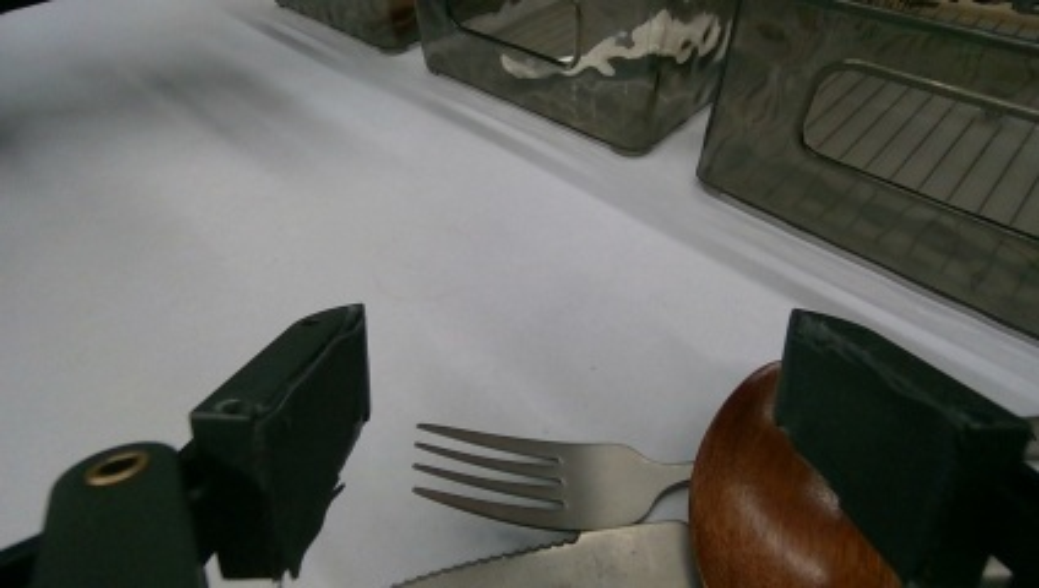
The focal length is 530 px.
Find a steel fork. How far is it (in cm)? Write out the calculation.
Location: (596, 486)
Endpoints: (547, 526), (556, 444)
Apparent span = sqrt((556 - 547)^2 + (526 - 444)^2) = 82 px
True span: about 2.1 cm
Depth = focal length * true span / apparent span = 530 * 2.1 / 82 = 13.6 cm
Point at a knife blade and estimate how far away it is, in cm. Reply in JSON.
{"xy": [628, 557], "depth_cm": 12.5}
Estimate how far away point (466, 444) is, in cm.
14.9
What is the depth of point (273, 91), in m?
0.30
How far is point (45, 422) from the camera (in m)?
0.16
